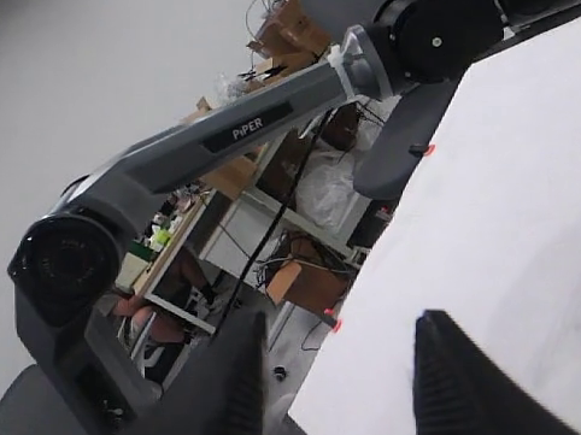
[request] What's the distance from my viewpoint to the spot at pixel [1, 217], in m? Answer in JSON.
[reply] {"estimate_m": 3.53}
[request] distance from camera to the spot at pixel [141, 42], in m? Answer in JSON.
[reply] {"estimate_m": 3.60}
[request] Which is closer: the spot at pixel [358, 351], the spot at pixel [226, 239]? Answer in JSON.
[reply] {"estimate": "spot at pixel [358, 351]"}
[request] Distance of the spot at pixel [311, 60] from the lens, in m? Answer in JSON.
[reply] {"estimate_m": 2.38}
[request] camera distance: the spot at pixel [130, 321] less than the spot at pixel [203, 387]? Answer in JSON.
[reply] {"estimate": false}
